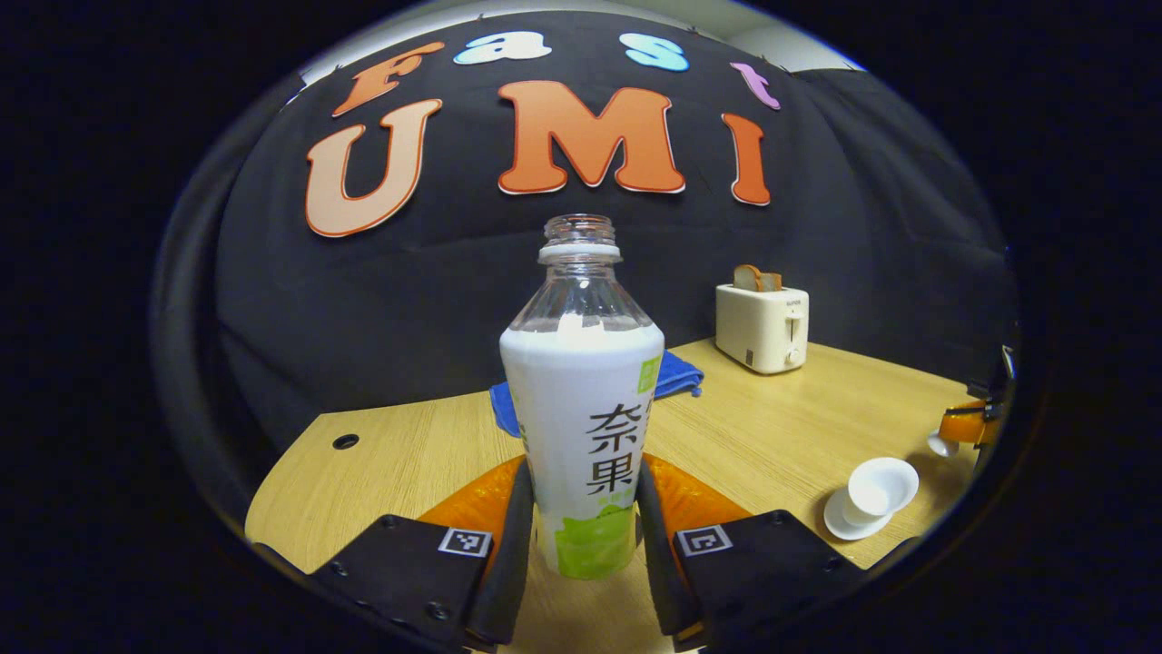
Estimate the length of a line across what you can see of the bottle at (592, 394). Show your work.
Physical size ≈ 4.7 cm
Edge pixels: (516, 409), (656, 382)
Size in the image = √((656 − 516)² + (409 − 382)²) = 143 px
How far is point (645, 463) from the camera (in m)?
0.12
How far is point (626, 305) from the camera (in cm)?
9.3
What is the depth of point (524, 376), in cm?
8.5
